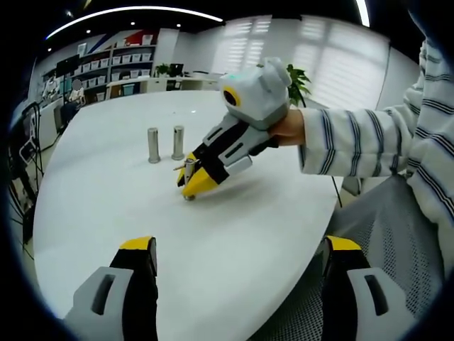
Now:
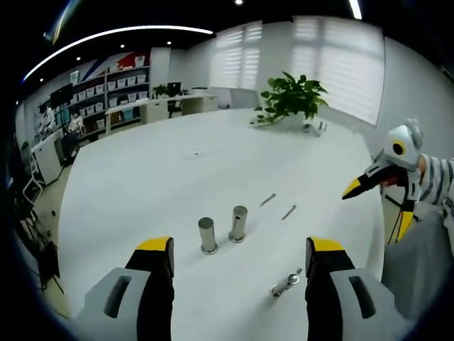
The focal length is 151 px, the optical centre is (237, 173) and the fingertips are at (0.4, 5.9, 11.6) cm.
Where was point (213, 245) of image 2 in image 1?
[156, 155]
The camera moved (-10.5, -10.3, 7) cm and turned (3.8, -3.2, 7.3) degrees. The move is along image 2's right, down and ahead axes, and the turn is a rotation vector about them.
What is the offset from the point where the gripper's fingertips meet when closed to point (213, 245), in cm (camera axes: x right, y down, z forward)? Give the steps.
In image 1: (156, 155)
Lens distortion: too large to triangulate
Depth by eye ≈ 19.6 cm
Right of the camera ≈ -3.4 cm
Down from the camera ≈ 10.2 cm
Offset = (right, down, depth) - fingertips = (-3.4, 10.2, 19.6) - (0.4, 5.9, 11.6) = (-3.8, 4.3, 8.0) cm
Would the fingertips close on that exact spot? no
